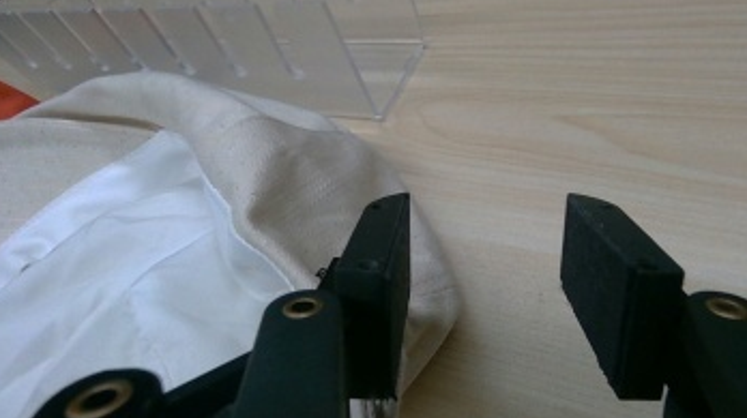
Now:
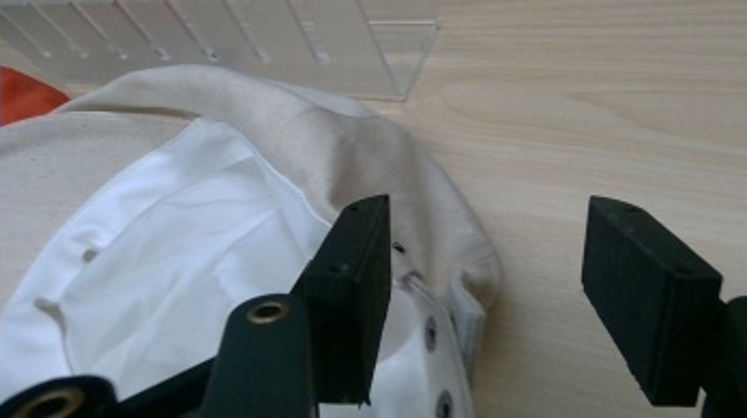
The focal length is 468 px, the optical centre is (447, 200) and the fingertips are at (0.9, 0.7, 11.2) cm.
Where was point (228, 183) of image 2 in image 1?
[180, 198]
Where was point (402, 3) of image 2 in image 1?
[388, 21]
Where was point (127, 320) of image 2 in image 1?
[39, 344]
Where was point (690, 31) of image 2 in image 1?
[688, 54]
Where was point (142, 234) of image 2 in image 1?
[77, 249]
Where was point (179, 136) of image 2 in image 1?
[141, 147]
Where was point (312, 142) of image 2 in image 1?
[245, 152]
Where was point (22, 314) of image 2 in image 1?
out of view
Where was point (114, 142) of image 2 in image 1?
[73, 152]
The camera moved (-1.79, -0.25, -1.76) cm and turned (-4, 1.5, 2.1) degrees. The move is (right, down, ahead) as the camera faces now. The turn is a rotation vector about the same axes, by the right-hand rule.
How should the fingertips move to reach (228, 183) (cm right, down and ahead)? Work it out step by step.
In image 1: (180, 198)
Lens distortion: small
Without the rotation = (180, 198) rotated by (4, -1.5, -2.1) degrees = (162, 175)
Disparity in x = 162 - 228 = -66 px
Pixels from centre = 162 - 447 = -285 px
Depth = (focal length · move right - pixels from centre · move ahead) / disparity = (468 · (-1.79) - (-285) · (-1.76)) / (-66) = (-837.72 - 501.6) / (-66) = -1339.32 / (-66) = 20.3 cm
Right of the camera = (x - centre x) · depth / focal length = (228 - 447) · 20.3 / 468 = -9.5 cm
Down from the camera = (y - centre y) · depth / focal length = (183 - 200) · 20.3 / 468 = -0.7 cm
Offset = (right, down, depth) - fingertips = (-9.5, -0.7, 20.3) - (0.9, 0.7, 11.2) = (-10.4, -1.4, 9.1) cm
Would the fingertips close on that exact spot? no
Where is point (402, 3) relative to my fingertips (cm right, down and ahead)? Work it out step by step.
In image 1: (388, 21)
Lens distortion: small
Without the rotation = (388, 21) rotated by (4, -1.5, -2.1) degrees = (366, -16)
Disparity in x = 366 - 402 = -36 px
Pixels from centre = 366 - 447 = -81 px
Depth = (focal length · move right - pixels from centre · move ahead) / disparity = (468 · (-1.79) - (-81) · (-1.76)) / (-36) = (-837.72 - 142.56) / (-36) = -980.28 / (-36) = 27.2 cm
Right of the camera ≈ -2.6 cm
Down from the camera ≈ -11.6 cm
Offset = (right, down, depth) - fingertips = (-2.6, -11.6, 27.2) - (0.9, 0.7, 11.2) = (-3.5, -12.3, 16.0) cm
Would the fingertips close on that exact spot? no
